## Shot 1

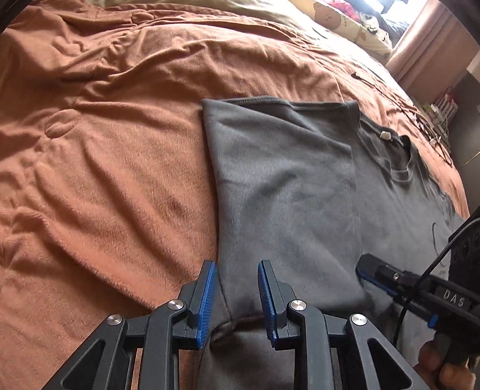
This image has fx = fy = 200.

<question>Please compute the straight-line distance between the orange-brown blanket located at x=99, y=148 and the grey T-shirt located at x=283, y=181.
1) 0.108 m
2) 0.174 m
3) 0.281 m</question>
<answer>2)</answer>
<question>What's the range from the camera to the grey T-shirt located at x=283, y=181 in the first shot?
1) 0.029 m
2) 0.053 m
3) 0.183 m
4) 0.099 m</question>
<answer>3)</answer>
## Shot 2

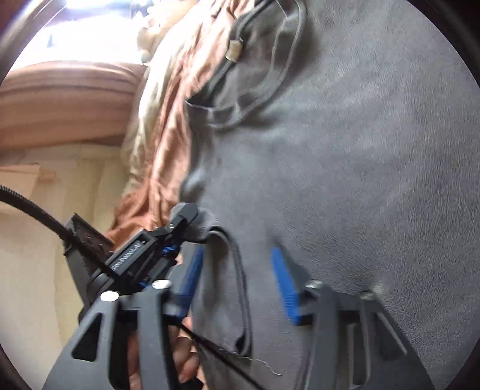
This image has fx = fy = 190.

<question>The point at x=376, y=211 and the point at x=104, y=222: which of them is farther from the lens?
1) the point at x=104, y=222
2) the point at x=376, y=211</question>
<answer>1)</answer>
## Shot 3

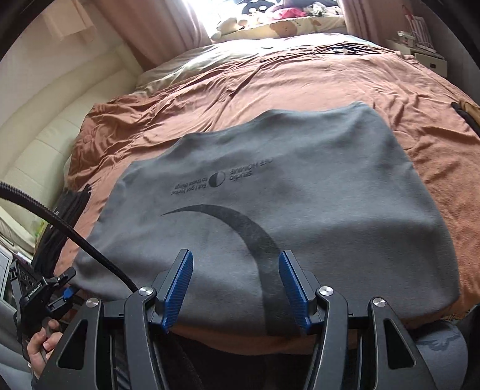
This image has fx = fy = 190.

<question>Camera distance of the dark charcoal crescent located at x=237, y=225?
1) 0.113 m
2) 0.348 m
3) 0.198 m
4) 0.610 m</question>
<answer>3)</answer>
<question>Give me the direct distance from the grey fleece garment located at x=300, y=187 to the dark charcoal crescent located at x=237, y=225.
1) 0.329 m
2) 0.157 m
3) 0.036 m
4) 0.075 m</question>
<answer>4)</answer>
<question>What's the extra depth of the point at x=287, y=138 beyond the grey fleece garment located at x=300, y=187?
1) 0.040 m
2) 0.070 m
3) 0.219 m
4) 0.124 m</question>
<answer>2)</answer>
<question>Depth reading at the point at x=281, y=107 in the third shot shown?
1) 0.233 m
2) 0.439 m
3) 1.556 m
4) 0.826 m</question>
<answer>2)</answer>
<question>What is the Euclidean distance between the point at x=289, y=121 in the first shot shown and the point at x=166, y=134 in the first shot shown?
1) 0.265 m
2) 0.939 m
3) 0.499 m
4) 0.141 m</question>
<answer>4)</answer>
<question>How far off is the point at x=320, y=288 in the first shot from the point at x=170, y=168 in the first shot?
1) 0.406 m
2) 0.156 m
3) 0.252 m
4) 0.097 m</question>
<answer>2)</answer>
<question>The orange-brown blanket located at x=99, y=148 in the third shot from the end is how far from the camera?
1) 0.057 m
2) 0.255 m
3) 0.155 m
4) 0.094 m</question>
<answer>3)</answer>
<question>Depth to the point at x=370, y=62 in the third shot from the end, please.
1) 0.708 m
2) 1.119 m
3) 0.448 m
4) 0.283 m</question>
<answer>1)</answer>
